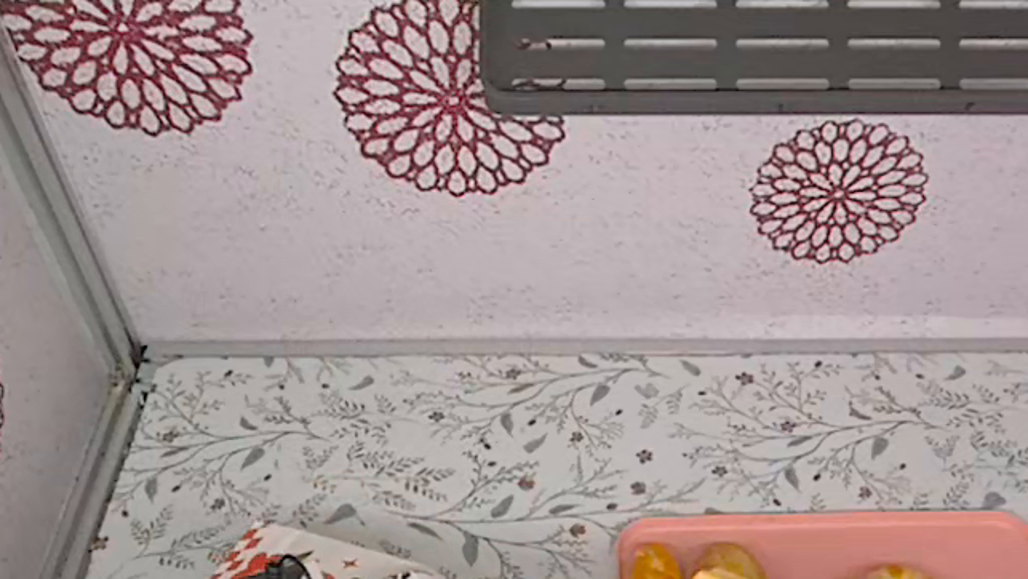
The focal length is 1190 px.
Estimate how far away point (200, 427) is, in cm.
118.1
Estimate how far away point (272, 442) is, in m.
1.166
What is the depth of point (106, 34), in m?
1.010
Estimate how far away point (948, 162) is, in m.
1.124
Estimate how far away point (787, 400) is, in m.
1.202
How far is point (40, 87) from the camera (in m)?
1.046
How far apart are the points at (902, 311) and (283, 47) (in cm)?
66.5
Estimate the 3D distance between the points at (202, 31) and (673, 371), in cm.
53.6
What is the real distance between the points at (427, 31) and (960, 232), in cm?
54.7
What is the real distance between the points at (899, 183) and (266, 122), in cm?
59.2
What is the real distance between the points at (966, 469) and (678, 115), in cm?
43.1
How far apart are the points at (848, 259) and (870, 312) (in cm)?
7.8
